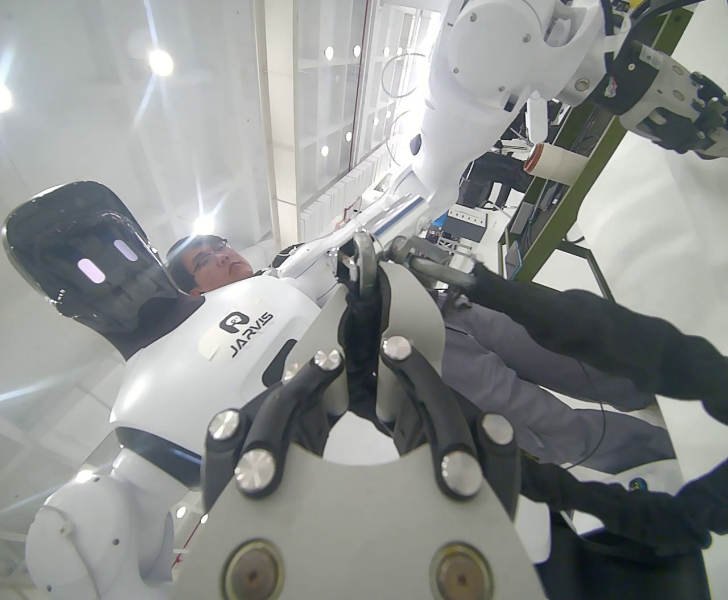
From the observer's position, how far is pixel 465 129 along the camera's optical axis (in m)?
0.306

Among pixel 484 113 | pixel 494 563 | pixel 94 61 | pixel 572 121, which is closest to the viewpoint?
pixel 494 563

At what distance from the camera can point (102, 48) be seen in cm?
223.4

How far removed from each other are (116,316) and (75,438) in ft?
15.700

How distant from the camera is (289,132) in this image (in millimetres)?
4312

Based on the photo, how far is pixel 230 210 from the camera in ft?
14.201

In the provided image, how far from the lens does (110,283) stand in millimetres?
364

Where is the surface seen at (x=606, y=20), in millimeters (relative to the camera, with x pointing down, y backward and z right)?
(-204, -177, 184)

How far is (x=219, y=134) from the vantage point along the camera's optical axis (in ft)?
12.037

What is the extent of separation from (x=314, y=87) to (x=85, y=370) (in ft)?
17.896

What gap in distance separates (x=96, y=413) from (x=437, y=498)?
5188 mm

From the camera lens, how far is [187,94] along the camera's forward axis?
3.108 meters

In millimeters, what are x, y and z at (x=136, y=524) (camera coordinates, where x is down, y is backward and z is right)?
(245, -256, -237)

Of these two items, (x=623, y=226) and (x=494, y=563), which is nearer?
(x=494, y=563)

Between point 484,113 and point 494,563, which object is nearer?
point 494,563

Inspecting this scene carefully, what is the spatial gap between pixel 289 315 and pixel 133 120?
12.671 ft

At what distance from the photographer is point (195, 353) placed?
0.313 m
